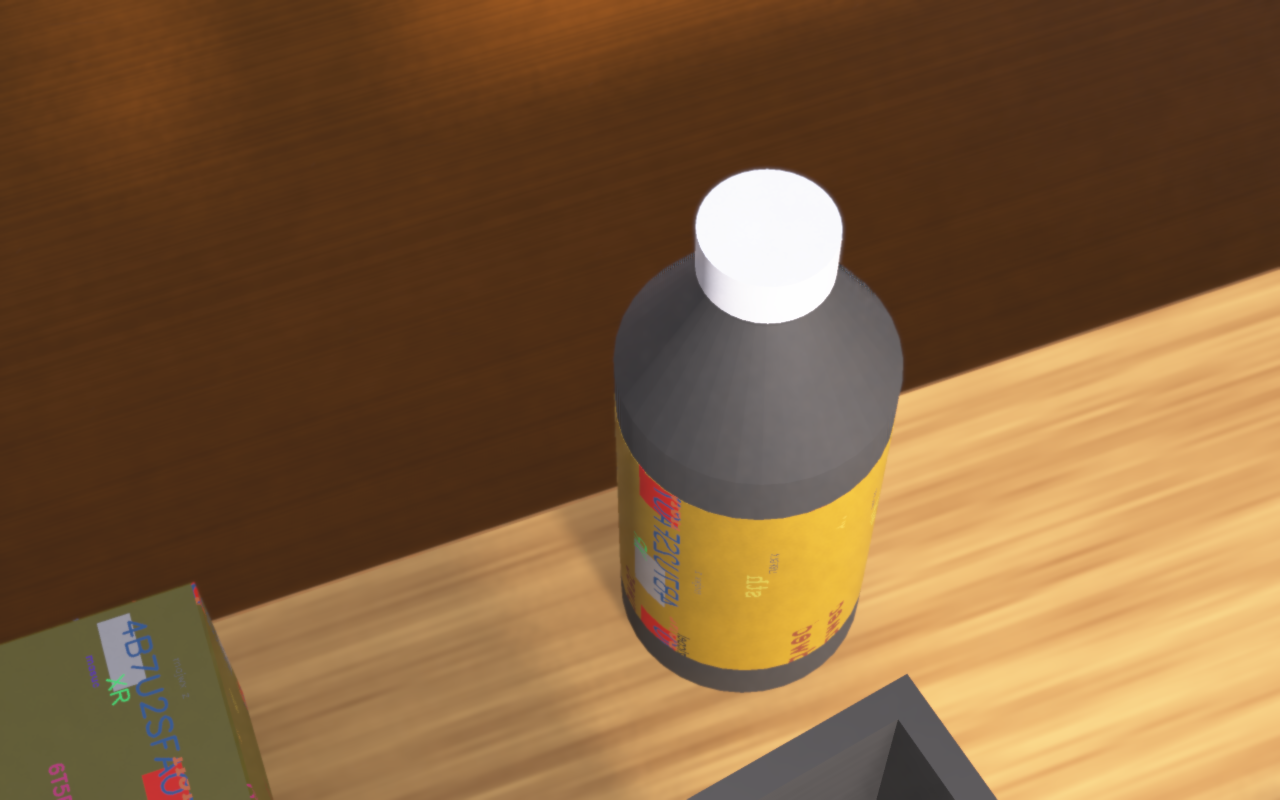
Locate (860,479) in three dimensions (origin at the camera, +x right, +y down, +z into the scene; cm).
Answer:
(5.0, 1.8, 45.0)

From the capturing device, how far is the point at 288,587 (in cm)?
117.5

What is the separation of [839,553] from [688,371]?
0.247ft

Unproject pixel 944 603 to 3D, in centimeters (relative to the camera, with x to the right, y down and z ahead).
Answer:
(8.3, 5.6, 54.2)

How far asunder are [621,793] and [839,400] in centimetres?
14.2

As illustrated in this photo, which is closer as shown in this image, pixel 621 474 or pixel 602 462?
pixel 621 474

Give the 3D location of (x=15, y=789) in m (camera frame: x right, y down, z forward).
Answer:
(-0.140, 0.087, 0.445)

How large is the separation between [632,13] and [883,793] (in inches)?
23.78

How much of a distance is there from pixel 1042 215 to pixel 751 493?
74.4cm

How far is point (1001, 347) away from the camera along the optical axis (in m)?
1.255

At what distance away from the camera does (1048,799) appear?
513mm

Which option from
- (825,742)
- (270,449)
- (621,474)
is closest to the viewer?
(825,742)

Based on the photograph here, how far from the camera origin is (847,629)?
1.749ft

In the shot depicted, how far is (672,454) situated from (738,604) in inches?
2.49

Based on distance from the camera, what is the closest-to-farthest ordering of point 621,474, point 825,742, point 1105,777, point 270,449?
1. point 825,742
2. point 621,474
3. point 1105,777
4. point 270,449

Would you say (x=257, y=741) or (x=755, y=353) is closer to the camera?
(x=755, y=353)

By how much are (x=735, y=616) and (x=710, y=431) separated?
0.252 ft

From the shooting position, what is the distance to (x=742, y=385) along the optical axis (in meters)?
0.422

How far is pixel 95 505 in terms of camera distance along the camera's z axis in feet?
3.382

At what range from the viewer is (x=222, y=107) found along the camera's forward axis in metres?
0.825

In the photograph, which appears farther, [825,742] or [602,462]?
[602,462]

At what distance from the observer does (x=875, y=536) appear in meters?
0.553

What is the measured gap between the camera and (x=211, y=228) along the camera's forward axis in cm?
88.5
